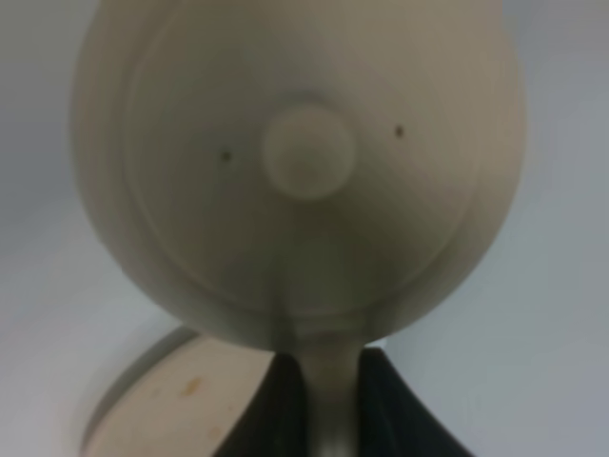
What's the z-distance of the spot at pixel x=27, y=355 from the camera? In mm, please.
Somewhere near 205 millimeters.
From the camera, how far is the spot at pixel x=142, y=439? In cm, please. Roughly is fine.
28 centimeters, roughly.
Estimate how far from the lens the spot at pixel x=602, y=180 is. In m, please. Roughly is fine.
0.32 meters, roughly.
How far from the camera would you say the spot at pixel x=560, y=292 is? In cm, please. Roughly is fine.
37 centimeters, roughly.
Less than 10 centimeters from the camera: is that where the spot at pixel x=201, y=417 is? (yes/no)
no
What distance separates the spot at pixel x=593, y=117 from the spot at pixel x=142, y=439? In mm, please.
Roughly 277 millimeters.
